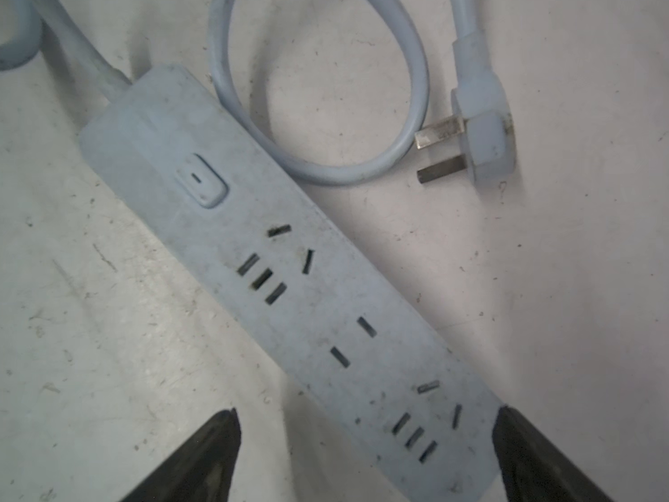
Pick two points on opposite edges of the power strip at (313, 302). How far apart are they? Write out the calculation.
Physical size: about 17.1 cm
Edge pixels: (119, 97), (488, 486)
Size in the image = sqrt((488 - 119)^2 + (486 - 97)^2) = 536 px
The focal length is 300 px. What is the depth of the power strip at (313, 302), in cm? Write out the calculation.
Depth = focal length * physical size / size in the image = 300 * 17.1 / 536 = 9.6 cm
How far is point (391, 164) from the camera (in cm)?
13.2
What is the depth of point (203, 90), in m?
0.102
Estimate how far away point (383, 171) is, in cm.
13.3
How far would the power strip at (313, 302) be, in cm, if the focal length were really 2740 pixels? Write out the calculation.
Depth = focal length * physical size / size in the image = 2740 * 17.1 / 536 = 87.4 cm
